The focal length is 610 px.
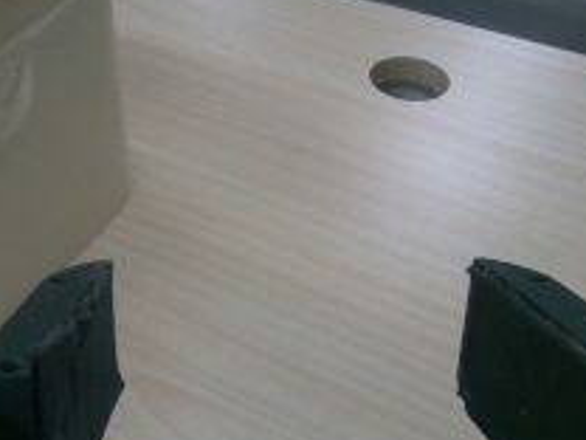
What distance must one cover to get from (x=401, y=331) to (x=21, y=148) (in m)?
0.172

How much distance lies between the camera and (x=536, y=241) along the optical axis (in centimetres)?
31.1

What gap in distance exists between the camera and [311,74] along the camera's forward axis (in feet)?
1.325

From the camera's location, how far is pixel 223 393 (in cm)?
24.0

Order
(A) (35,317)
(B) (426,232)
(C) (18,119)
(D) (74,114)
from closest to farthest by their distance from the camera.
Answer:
(A) (35,317), (C) (18,119), (D) (74,114), (B) (426,232)

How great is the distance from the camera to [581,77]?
0.418 meters

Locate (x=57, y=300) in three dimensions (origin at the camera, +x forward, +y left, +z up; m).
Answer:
(0.082, 0.033, -0.011)

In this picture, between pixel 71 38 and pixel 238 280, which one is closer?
pixel 71 38

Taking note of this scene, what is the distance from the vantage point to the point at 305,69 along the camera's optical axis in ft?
1.336

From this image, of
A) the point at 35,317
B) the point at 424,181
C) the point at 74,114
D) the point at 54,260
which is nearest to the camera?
the point at 35,317

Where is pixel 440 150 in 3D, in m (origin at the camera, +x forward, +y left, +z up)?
(0.356, -0.082, 0.038)

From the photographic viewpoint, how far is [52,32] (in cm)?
21.0

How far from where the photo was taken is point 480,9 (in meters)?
1.856

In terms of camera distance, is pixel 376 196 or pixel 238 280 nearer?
pixel 238 280

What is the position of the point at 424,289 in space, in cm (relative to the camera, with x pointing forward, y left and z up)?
(28.5, -5.9, -3.2)

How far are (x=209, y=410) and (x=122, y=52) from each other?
27.0cm

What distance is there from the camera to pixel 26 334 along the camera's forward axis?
7.2cm

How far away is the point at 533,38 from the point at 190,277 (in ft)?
5.643

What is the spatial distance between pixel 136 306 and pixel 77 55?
0.355 ft

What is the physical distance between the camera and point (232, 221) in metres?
0.306

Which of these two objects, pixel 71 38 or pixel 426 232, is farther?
pixel 426 232

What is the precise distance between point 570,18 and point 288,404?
1910 mm

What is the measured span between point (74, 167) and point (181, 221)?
0.065m
